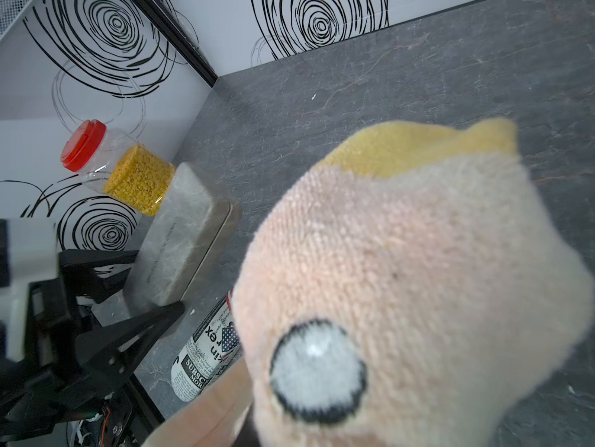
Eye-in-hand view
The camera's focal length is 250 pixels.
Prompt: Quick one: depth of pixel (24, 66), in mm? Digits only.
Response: 527

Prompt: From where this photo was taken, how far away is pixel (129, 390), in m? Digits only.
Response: 0.432

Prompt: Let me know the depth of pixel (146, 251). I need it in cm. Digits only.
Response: 24.4

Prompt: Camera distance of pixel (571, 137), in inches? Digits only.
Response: 9.7

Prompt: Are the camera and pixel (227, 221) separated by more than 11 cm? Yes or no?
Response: Yes.

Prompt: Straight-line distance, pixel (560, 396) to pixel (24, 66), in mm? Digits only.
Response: 948

